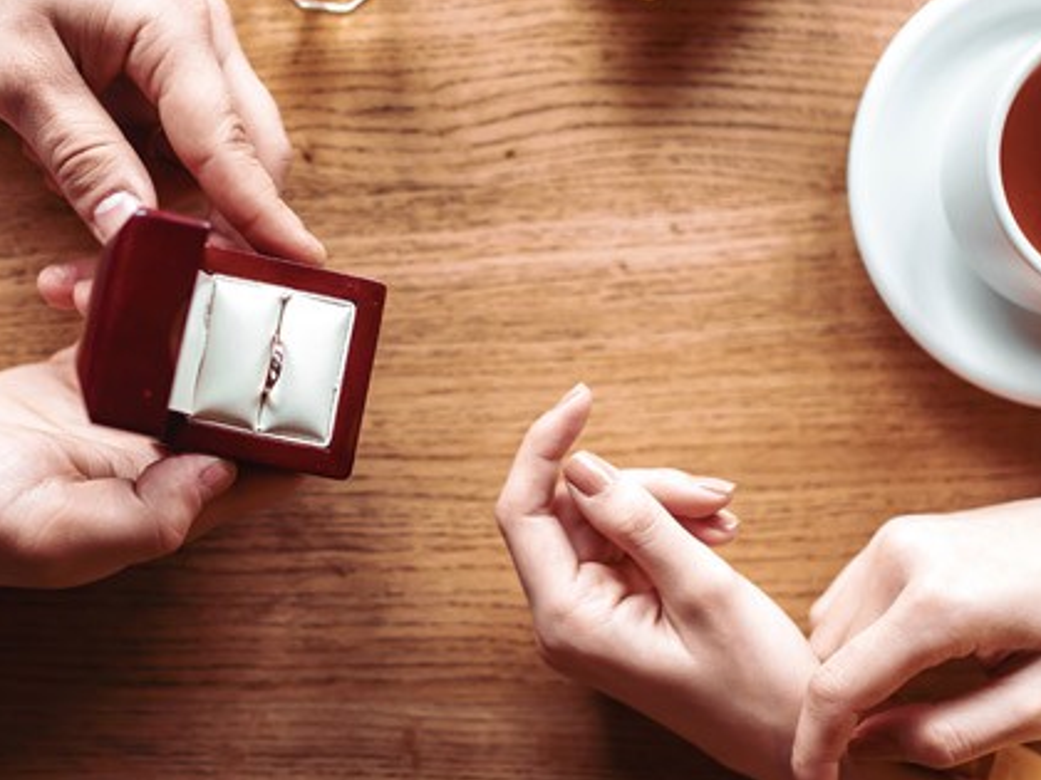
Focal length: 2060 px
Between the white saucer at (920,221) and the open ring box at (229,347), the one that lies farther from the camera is the white saucer.
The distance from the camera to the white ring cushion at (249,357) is 54.2 cm.
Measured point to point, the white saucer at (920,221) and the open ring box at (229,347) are 27.0 cm apart.
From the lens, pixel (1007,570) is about 64.0 cm away.
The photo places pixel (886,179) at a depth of 68.6 cm.
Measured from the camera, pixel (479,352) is 69.9 cm away.
